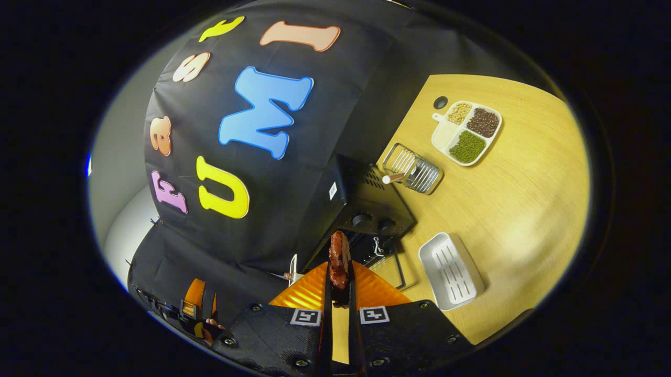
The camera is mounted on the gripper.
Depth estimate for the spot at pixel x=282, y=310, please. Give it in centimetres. 5.7 cm
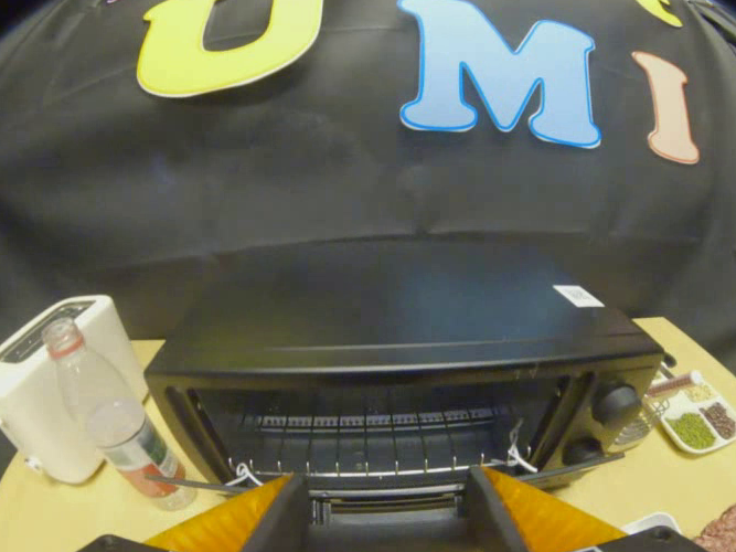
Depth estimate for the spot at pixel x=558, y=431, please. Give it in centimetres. 21.6 cm
